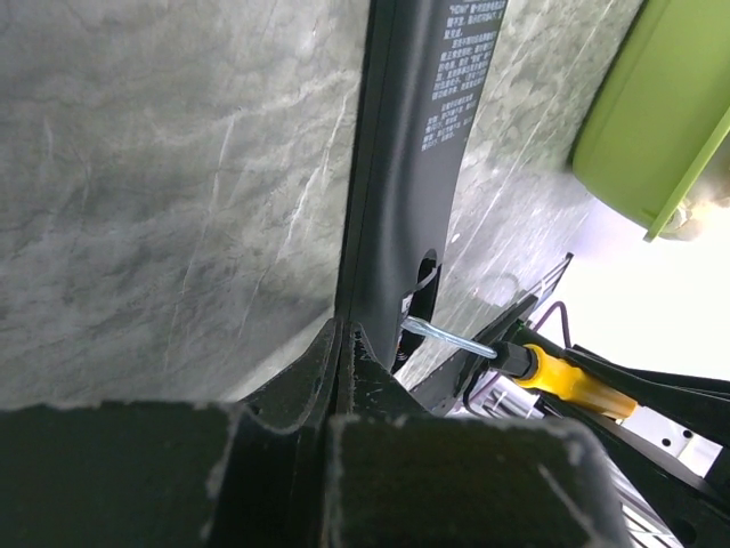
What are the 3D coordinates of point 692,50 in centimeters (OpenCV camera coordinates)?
(19.2, -13.2, 25.8)

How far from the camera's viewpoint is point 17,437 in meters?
0.033

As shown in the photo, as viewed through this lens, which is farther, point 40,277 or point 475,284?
point 475,284

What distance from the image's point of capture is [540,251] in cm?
45.9

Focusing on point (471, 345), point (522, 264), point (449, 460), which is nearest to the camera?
point (449, 460)

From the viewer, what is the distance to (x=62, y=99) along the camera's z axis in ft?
0.208

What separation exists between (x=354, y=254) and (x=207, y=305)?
49 mm

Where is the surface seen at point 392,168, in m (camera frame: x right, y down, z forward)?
(0.008, -0.029, 0.119)

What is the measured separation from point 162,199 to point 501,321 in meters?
0.441

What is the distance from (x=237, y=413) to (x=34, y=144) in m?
0.055

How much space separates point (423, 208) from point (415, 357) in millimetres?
169

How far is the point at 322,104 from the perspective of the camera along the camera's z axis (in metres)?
0.105

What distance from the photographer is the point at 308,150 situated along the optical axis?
0.110 m

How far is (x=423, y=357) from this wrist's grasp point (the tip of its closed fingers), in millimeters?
171

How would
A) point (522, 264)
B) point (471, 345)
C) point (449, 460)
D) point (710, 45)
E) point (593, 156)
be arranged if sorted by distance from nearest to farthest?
point (449, 460) → point (471, 345) → point (710, 45) → point (593, 156) → point (522, 264)

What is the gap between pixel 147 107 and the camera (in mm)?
74

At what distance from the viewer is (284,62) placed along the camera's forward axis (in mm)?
90

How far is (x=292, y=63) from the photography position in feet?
0.302

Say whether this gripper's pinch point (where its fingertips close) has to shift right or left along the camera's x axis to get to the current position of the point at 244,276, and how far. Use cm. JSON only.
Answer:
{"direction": "left", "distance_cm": 2.5}

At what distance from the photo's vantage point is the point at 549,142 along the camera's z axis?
0.906ft

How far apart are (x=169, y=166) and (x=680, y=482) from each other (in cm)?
19.4

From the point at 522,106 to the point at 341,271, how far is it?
12.7 cm

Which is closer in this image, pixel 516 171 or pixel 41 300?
pixel 41 300

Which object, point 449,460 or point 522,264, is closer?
point 449,460

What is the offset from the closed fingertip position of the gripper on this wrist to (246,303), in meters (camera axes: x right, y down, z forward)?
(-0.026, -0.011, -0.027)

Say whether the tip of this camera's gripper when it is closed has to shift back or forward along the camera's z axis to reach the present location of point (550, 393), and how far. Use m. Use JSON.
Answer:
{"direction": "forward", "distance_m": 0.054}

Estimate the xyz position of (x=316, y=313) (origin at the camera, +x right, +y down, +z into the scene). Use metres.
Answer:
(-0.016, 0.013, 0.156)
